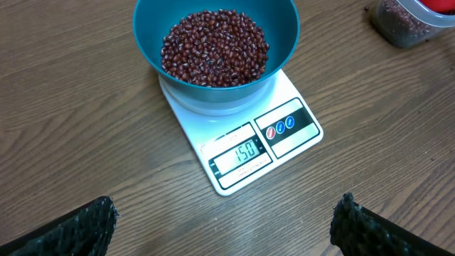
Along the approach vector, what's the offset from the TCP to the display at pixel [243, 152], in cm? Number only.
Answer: 15.9
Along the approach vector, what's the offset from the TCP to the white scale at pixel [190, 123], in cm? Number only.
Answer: 17.7
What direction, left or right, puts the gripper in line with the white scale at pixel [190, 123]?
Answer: left
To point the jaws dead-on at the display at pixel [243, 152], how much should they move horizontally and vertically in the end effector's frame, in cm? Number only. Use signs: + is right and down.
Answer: [1.8, 7.0]
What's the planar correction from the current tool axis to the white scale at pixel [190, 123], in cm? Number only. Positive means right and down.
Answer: [-4.4, 4.2]
